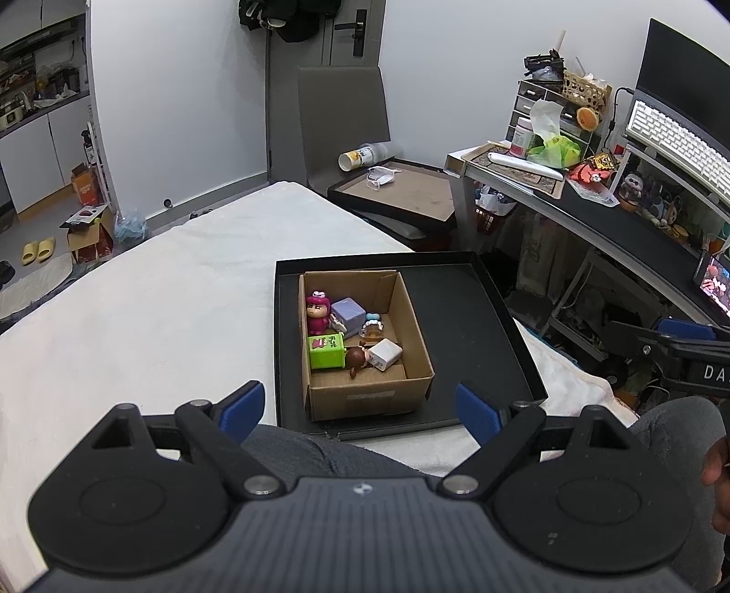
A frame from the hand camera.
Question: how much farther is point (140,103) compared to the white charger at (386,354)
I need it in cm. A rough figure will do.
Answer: It's 61 centimetres farther away.

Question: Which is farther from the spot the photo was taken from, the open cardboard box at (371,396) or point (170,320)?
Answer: Point (170,320) is farther.

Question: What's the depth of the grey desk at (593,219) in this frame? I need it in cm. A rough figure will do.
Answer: About 49 centimetres.

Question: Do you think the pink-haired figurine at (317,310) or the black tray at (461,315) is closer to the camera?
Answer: The pink-haired figurine, by the look of it.

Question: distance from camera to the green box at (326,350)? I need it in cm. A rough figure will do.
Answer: Around 47 centimetres.

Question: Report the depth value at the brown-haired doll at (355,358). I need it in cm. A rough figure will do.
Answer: About 48 centimetres.

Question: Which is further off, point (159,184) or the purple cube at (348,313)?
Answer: That would be point (159,184).

